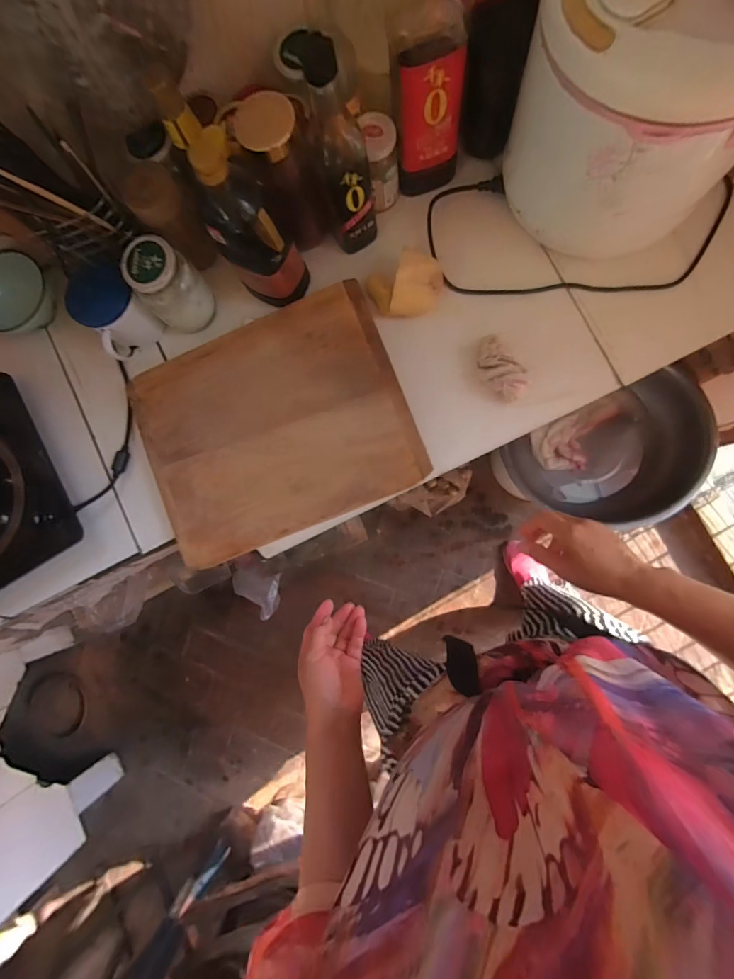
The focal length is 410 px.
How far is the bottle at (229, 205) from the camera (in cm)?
49.8
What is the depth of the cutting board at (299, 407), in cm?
57.4
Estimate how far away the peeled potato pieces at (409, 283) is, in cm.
57.9
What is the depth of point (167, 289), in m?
0.537
